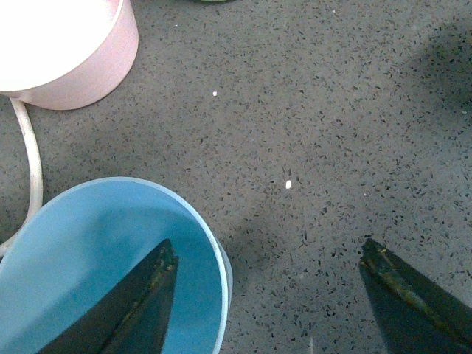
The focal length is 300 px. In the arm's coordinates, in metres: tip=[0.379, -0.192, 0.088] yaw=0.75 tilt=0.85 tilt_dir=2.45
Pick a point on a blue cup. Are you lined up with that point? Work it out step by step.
Blue cup: pixel (87, 237)
Spot straight below the gripper: (267, 257)
Gap right in the image ~ -0.074 m
Gap up in the image ~ 0.004 m
Image right, in the arm's axes = (cos(yaw), sin(yaw)) = (cos(0.75), sin(0.75)) = (0.732, 0.682)
Image up, in the arm's axes = (-sin(yaw), cos(yaw)) = (-0.682, 0.732)
Move = gap right * image right + gap up * image up = -0.074 * (0.732, 0.682) + 0.004 * (-0.682, 0.732) = (-0.057, -0.048) m
Goal = tip + move = (0.379, -0.192) + (-0.057, -0.048) = (0.322, -0.240) m
Distance to move = sqrt((-0.057)**2 + (-0.048)**2) = 0.075 m
Lined up (within 0.02 m)? 0.075 >= 0.02, so no
